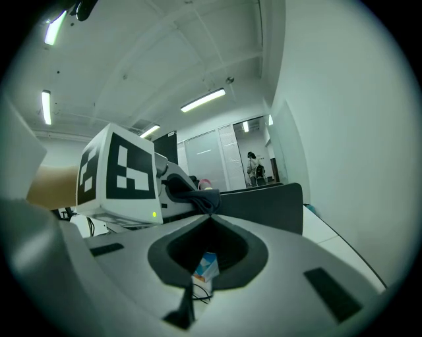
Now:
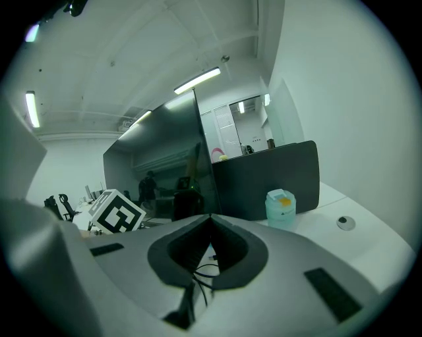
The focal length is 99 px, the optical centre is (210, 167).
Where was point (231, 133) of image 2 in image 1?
[233, 152]
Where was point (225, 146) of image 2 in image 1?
[227, 164]
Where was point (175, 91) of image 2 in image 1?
[182, 109]
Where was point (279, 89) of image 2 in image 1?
[282, 110]
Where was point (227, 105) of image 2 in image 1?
[231, 125]
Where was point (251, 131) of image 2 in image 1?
[255, 150]
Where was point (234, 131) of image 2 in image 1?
[236, 150]
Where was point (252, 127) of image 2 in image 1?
[256, 145]
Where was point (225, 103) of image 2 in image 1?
[229, 122]
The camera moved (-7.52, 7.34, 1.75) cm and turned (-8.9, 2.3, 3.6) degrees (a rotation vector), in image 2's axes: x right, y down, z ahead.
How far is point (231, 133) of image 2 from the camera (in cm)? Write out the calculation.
Same point in image 1: (233, 152)
Lens distortion: small
Without the rotation = (233, 152) rotated by (8.9, -2.3, -3.6) degrees = (228, 135)
Disparity in x = 228 - 231 = -3 px, too small to triangulate
Estimated depth ≈ 251.5 cm
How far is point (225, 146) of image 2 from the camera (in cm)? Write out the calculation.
Same point in image 1: (227, 164)
Lens distortion: small
Without the rotation = (227, 164) rotated by (8.9, -2.3, -3.6) degrees = (222, 148)
Disparity in x = 222 - 225 = -3 px, too small to triangulate
Estimated depth ≈ 261.7 cm
